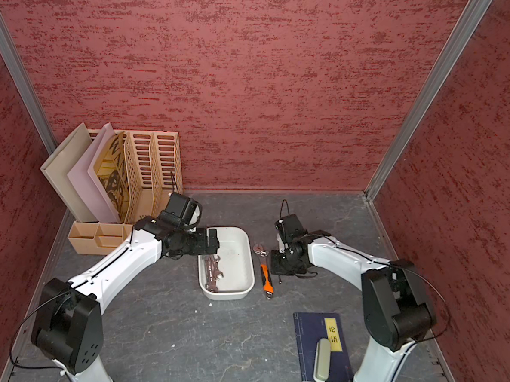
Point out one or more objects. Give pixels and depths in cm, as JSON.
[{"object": "orange handled adjustable wrench", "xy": [268, 288], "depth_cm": 96.1}, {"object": "grey-green folder board", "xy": [56, 170], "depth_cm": 89.0}, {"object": "brown illustrated comic book", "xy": [114, 167], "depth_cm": 101.1}, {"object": "beige eraser case", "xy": [322, 368], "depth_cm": 79.6}, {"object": "dark blue notebook", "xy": [311, 328], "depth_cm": 88.8}, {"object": "lilac folder board", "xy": [81, 179], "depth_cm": 90.9}]
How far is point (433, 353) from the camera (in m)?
0.882
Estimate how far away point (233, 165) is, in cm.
117.2
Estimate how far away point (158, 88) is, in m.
0.936
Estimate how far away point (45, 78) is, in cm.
92.0
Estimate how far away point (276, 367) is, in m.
0.827
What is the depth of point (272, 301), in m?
0.944
